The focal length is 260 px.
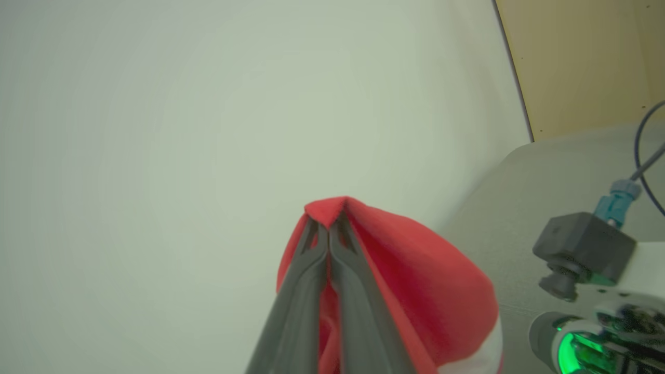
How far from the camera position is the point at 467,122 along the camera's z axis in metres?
1.047

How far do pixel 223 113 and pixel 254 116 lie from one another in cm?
6.4

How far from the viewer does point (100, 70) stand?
14.83 inches

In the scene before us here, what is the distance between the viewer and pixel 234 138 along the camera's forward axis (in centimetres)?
50.5

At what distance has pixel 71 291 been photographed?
34.5cm

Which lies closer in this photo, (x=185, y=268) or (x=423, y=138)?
(x=185, y=268)

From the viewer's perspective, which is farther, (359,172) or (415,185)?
(415,185)

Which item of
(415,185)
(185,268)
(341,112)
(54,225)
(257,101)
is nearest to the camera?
(54,225)

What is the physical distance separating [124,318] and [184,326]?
93 millimetres

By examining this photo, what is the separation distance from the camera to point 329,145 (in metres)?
0.656

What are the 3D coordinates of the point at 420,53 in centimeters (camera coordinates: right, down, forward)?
(32.1, -46.6, 91.5)

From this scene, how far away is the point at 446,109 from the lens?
3.227 ft

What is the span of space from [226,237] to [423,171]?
0.676 meters

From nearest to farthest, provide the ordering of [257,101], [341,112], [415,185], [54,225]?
[54,225]
[257,101]
[341,112]
[415,185]

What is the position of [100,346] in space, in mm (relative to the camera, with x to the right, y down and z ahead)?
(-353, 252, 359)

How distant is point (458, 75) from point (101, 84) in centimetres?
110.2

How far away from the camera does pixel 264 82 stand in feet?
1.802

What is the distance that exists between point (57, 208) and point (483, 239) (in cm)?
84.4

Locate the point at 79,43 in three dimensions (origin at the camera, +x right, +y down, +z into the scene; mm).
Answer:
(-387, -210, 361)

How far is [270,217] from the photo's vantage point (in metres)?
0.544

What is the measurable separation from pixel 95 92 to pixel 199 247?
0.299 m

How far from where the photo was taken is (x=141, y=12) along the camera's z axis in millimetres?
412

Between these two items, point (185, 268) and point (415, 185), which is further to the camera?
point (415, 185)
